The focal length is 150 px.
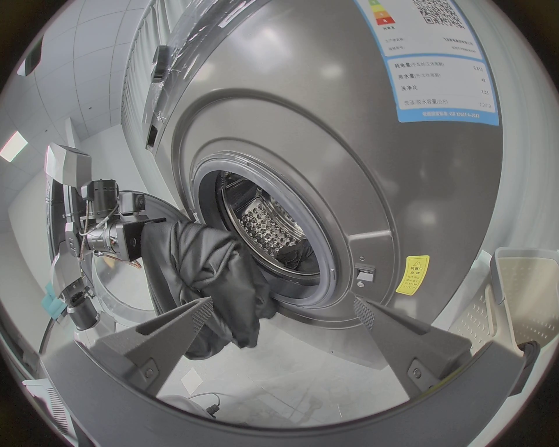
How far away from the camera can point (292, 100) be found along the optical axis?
0.292 ft

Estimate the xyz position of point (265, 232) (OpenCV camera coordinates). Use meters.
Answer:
(-0.058, 0.036, 0.590)

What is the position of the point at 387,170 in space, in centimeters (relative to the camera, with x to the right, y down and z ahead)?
(6.8, -3.3, 8.1)

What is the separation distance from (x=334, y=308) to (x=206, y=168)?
299 mm

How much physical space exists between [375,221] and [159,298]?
271mm

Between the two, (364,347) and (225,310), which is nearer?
(225,310)

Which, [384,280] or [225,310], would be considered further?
[225,310]

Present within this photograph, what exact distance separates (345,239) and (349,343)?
288mm

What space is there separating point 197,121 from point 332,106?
177mm

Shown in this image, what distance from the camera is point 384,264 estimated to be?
0.12 metres

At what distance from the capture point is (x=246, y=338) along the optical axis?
0.799 ft

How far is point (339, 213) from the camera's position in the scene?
0.426 ft

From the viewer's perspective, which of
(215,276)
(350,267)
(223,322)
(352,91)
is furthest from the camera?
(223,322)

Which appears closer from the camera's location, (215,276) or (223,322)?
(215,276)

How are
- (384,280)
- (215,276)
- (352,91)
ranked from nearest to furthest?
1. (352,91)
2. (384,280)
3. (215,276)

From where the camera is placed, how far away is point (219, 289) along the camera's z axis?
198 millimetres

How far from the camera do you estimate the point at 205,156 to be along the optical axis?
0.20 meters

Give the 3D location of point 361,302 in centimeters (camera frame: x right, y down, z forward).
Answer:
(5.2, 5.1, 8.3)

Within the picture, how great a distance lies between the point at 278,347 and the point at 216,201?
22.02 inches

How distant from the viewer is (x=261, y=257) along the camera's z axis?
427mm

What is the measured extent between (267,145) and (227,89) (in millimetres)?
66

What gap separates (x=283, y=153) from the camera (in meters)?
0.13

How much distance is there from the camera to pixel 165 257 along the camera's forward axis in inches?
6.53
